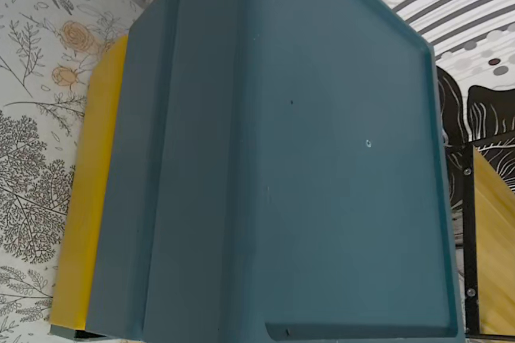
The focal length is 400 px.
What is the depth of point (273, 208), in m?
0.170
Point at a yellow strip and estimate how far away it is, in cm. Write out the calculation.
Location: (95, 144)
Edges: (67, 327), (108, 52)
Apparent size = √((108 - 67)² + (327 - 52)²) = 278 px
Real size ≈ 19.6 cm
Depth = focal length × real size / apparent size = 400 × 19.6 / 278 = 28.2 cm
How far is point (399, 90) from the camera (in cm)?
26.7
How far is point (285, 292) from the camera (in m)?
0.166
